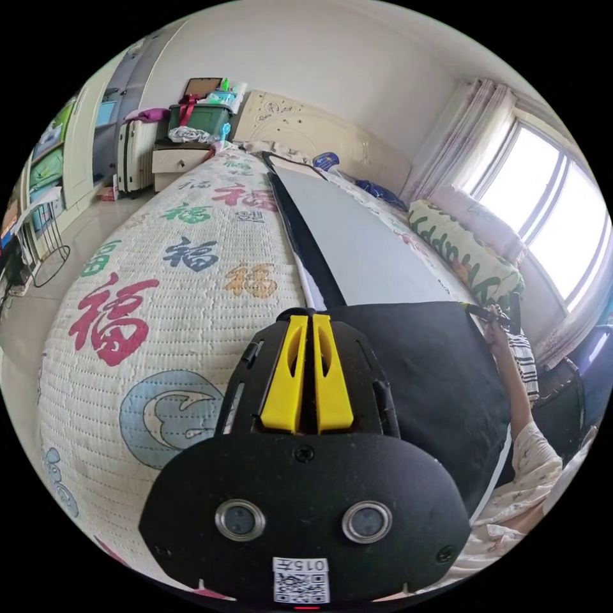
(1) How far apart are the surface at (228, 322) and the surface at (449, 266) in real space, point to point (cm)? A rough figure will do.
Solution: 185
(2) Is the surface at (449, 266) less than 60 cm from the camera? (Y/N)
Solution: N
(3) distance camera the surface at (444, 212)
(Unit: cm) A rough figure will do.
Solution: 145
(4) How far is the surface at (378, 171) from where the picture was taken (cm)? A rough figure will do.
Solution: 245
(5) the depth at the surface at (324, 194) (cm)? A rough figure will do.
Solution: 101
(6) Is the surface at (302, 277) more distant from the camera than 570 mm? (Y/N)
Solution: N
